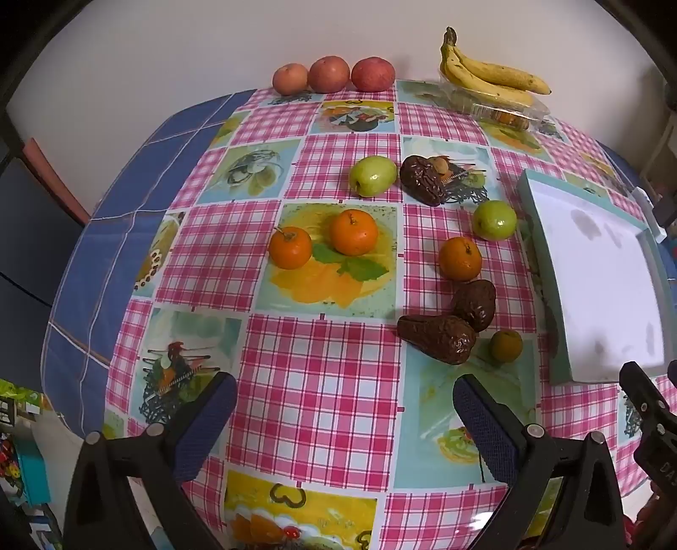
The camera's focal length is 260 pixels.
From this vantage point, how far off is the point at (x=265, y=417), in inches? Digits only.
6.8
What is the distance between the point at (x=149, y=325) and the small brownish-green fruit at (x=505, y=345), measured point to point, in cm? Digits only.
32.0
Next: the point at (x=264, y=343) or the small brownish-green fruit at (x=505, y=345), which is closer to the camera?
small brownish-green fruit at (x=505, y=345)
